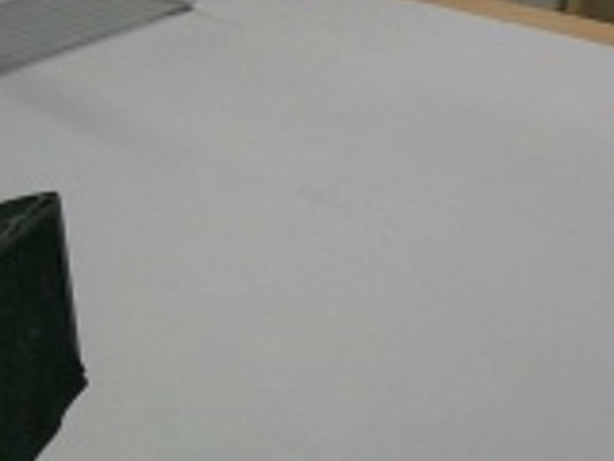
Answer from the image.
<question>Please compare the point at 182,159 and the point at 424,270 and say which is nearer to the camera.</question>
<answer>the point at 424,270</answer>
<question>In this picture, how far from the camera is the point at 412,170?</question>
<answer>approximately 12.9 in</answer>
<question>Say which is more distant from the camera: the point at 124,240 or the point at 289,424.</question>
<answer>the point at 124,240</answer>
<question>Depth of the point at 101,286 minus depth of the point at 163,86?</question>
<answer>approximately -5.2 in</answer>
